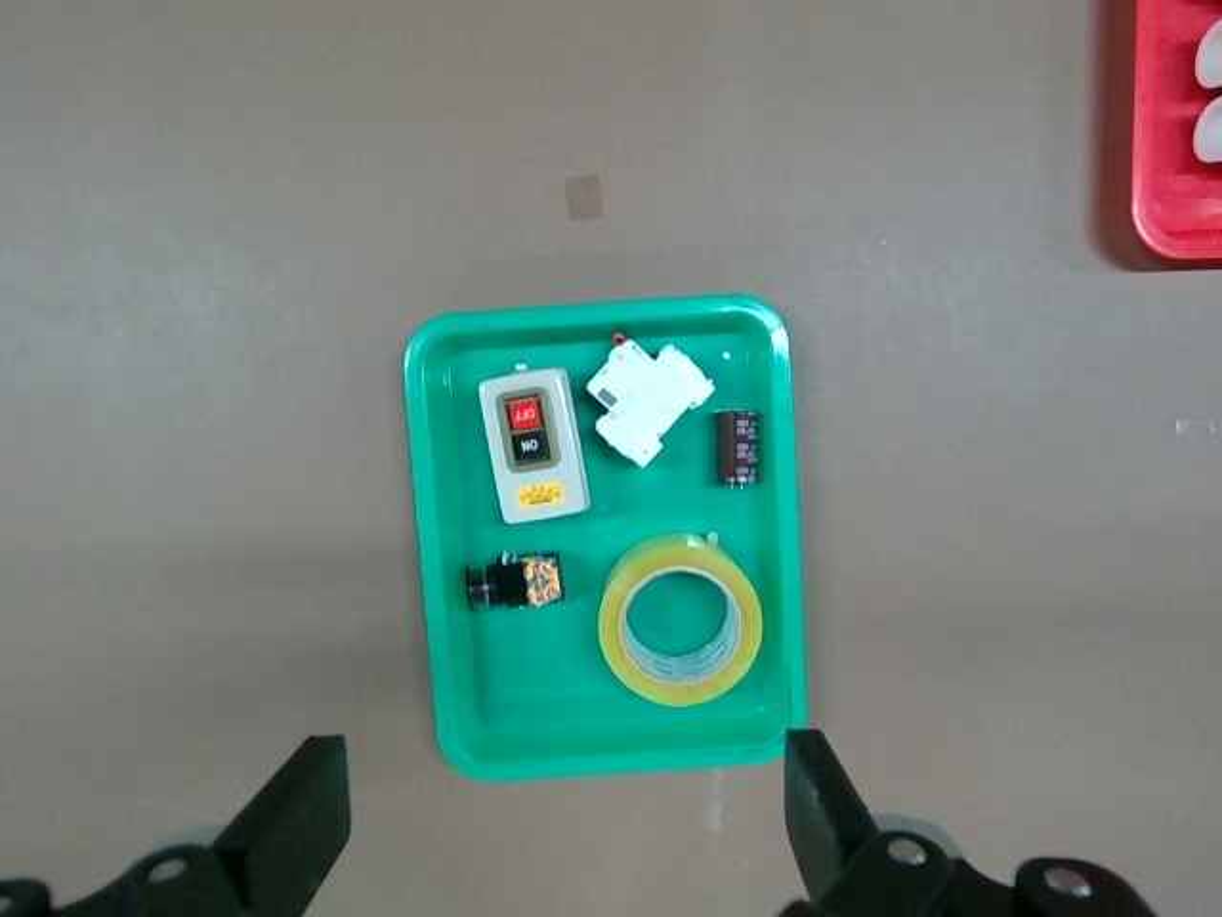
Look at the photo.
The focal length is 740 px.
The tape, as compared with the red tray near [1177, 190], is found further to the left in the image.
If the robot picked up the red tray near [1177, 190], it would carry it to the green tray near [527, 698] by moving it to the left in the frame.
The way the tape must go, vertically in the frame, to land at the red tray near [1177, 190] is up.
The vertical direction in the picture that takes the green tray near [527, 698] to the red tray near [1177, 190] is up.
